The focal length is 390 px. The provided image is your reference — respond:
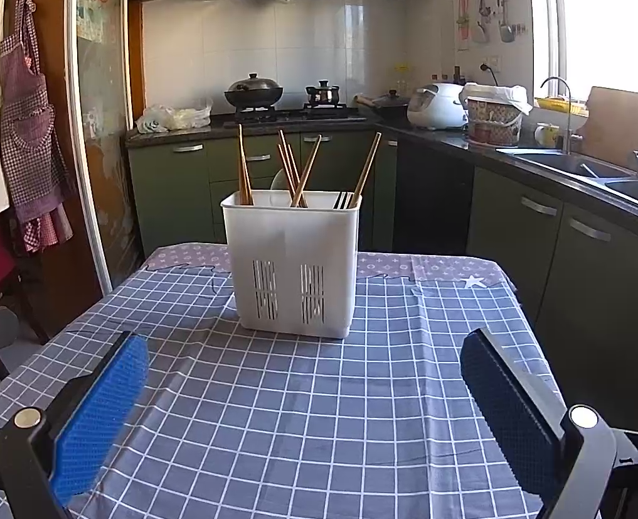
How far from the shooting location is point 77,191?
1.189 meters

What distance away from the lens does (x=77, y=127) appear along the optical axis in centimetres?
109.1

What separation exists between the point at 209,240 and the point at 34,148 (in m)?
1.069

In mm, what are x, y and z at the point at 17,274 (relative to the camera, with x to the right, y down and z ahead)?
(-1268, 90, 1273)

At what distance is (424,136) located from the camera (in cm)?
145.1

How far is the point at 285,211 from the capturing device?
38.0cm

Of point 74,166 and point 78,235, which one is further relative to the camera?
point 78,235

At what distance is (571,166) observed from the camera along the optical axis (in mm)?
1115

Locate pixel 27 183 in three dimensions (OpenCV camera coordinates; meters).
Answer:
(-1.029, -0.249, 1.066)

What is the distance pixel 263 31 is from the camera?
6.754ft

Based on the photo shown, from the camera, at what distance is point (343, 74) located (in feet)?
7.471

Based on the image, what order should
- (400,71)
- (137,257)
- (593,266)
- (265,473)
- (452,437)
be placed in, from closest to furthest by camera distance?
1. (265,473)
2. (452,437)
3. (593,266)
4. (137,257)
5. (400,71)

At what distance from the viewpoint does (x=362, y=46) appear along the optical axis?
2230 mm

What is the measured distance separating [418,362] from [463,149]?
984mm

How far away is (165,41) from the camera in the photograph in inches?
76.34

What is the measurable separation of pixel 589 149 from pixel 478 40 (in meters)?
0.956

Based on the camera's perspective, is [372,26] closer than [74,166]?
No

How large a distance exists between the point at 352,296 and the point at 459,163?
99.4cm

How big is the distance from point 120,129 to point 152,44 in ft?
2.333

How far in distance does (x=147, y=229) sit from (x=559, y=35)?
7.445 feet

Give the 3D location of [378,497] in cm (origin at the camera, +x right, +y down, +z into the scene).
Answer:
(4.7, 18.2, 25.4)

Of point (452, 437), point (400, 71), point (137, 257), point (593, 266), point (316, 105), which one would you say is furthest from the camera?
point (400, 71)

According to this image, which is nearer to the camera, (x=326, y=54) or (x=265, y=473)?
(x=265, y=473)
